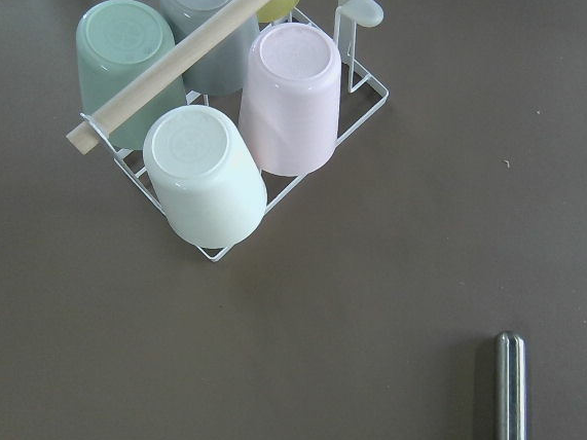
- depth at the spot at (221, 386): 39.7 centimetres
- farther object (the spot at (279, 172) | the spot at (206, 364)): the spot at (206, 364)
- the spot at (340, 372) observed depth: 40.3 centimetres
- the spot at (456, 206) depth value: 44.2 centimetres
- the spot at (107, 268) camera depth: 41.8 centimetres
